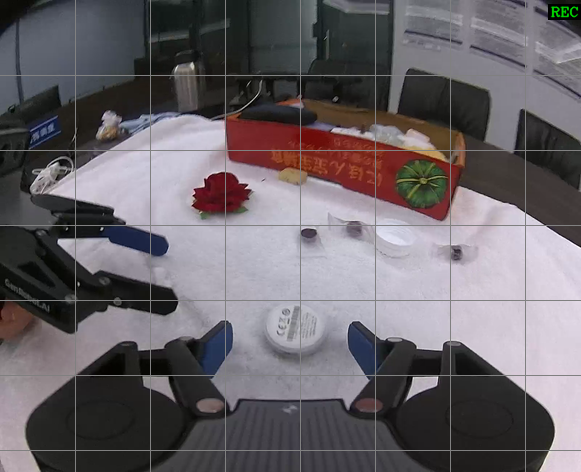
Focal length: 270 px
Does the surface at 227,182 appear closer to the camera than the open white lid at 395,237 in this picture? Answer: nope
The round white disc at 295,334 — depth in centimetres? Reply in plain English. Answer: Measured from the camera, the round white disc at 295,334 is 16.5 centimetres away.
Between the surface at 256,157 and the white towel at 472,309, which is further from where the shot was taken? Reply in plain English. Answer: Of the white towel at 472,309 and the surface at 256,157, the one sitting further away is the surface at 256,157.
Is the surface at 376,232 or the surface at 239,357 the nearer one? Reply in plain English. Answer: Comparing how far the surface at 376,232 and the surface at 239,357 are from the camera, the nearer is the surface at 239,357.
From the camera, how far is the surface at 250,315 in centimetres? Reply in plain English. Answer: The depth of the surface at 250,315 is 18.4 centimetres.
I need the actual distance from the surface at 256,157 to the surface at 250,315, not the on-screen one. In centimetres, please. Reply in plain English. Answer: The distance separating the surface at 256,157 and the surface at 250,315 is roughly 26.3 centimetres.
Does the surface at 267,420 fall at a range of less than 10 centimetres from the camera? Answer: yep
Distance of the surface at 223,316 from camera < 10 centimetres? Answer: nope
